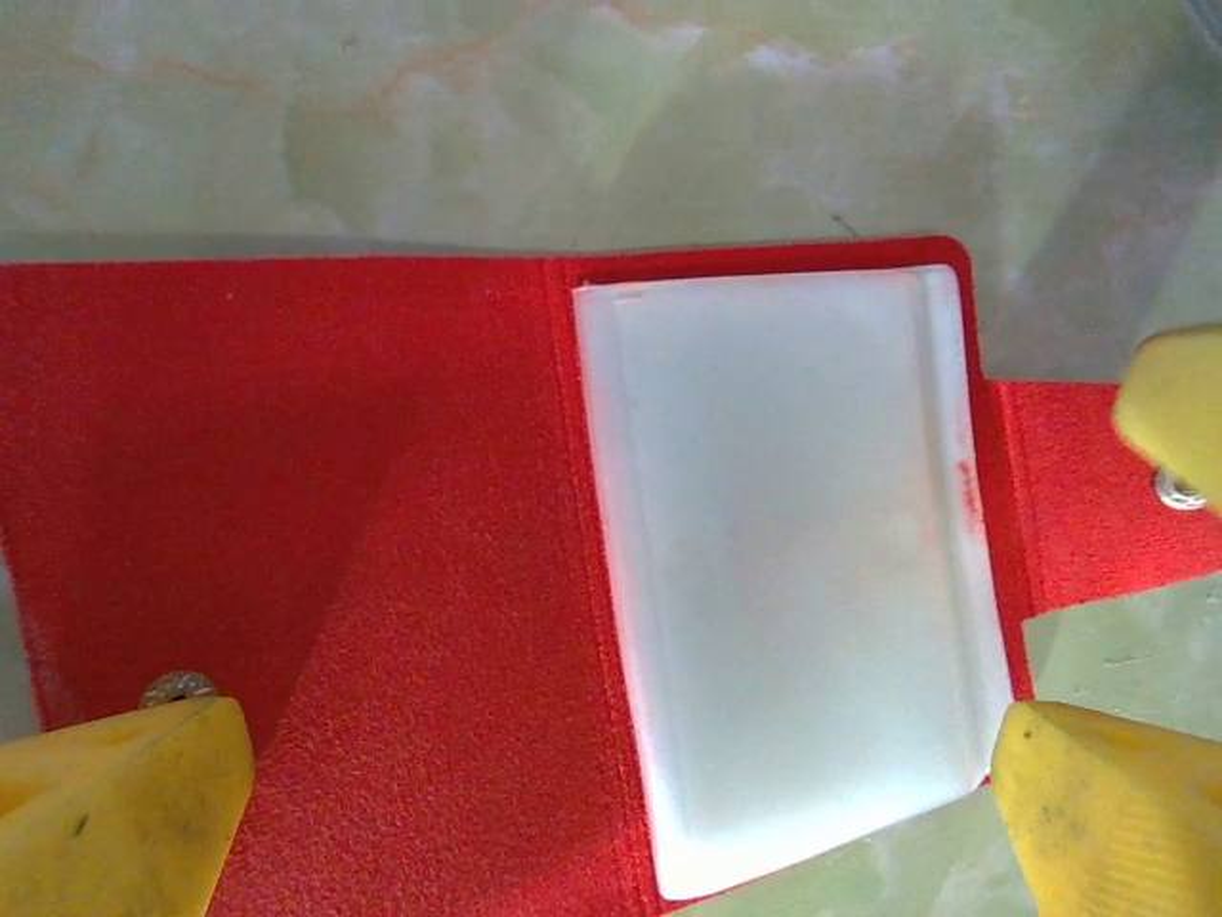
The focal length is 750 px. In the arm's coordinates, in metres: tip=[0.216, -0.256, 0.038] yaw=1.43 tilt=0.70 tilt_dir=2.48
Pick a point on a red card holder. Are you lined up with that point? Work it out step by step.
Red card holder: pixel (287, 535)
Going straight down, the gripper lands at: (561, 659)
Error right in the image: about -0.041 m
Error up in the image: about 0.019 m
Image right, in the arm's axes = (cos(yaw), sin(yaw)) = (cos(1.43), sin(1.43)) = (0.140, 0.990)
Image up, in the arm's axes = (-sin(yaw), cos(yaw)) = (-0.990, 0.140)
Move = error right * image right + error up * image up = -0.041 * (0.140, 0.990) + 0.019 * (-0.990, 0.140) = (-0.025, -0.038) m
Goal = tip + move = (0.216, -0.256) + (-0.025, -0.038) = (0.191, -0.294) m
Distance to move = sqrt((-0.025)^2 + (-0.038)^2) = 0.045 m
Lined up (within 0.02 m)? 0.045 >= 0.02, so no
